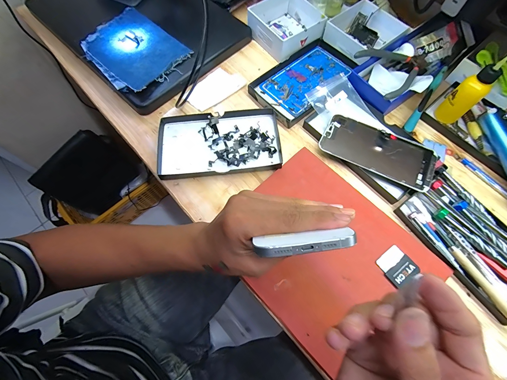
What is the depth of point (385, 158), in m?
0.360
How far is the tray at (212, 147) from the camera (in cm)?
37.5
